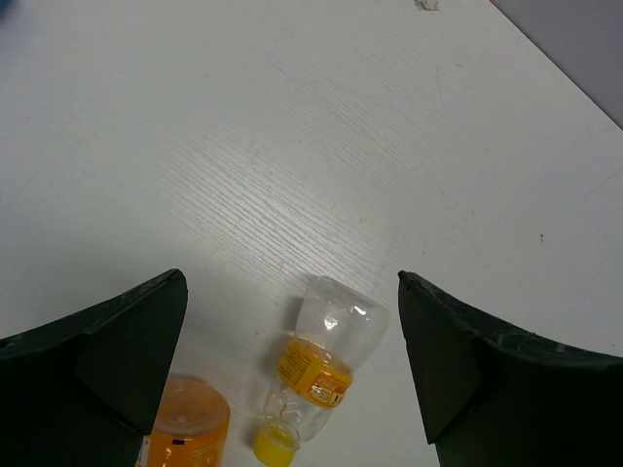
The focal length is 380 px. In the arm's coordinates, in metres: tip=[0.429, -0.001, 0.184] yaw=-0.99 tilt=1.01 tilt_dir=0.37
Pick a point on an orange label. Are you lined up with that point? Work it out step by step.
Orange label: at (316, 379)
Spot straight below the gripper: (235, 275)
Gap right in the image: about 0.052 m
Gap up in the image: about -0.074 m
Image right, in the arm's axes = (cos(yaw), sin(yaw)) = (cos(-0.99), sin(-0.99)) = (0.549, -0.836)
Image up, in the arm's axes = (-sin(yaw), cos(yaw)) = (0.836, 0.549)
Move = gap right * image right + gap up * image up = 0.052 * (0.549, -0.836) + (-0.074) * (0.836, 0.549) = (-0.033, -0.084) m
Target = tip + move = (0.429, -0.001) + (-0.033, -0.084) = (0.396, -0.085) m
Distance to move = sqrt((-0.033)^2 + (-0.084)^2) = 0.090 m
Lined up (within 0.02 m)? 0.090 >= 0.02, so no
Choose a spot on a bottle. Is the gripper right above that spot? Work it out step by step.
Bottle: at (341, 325)
Spot straight below the gripper: (235, 275)
Gap right in the image: about 0.084 m
Gap up in the image: about -0.042 m
Image right, in the arm's axes = (cos(yaw), sin(yaw)) = (cos(-0.99), sin(-0.99)) = (0.549, -0.836)
Image up, in the arm's axes = (-sin(yaw), cos(yaw)) = (0.836, 0.549)
Move = gap right * image right + gap up * image up = 0.084 * (0.549, -0.836) + (-0.042) * (0.836, 0.549) = (0.011, -0.093) m
Target = tip + move = (0.429, -0.001) + (0.011, -0.093) = (0.440, -0.094) m
Distance to move = sqrt(0.011^2 + (-0.093)^2) = 0.094 m
Lined up (within 0.02 m)? 0.094 >= 0.02, so no
